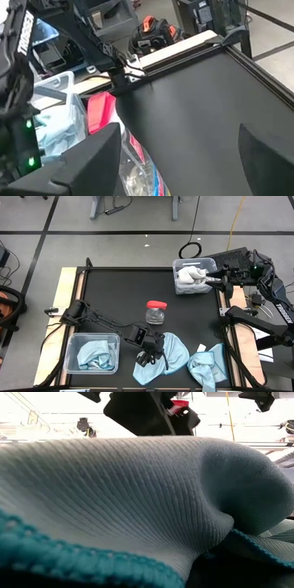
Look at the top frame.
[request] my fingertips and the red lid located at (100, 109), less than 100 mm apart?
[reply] No
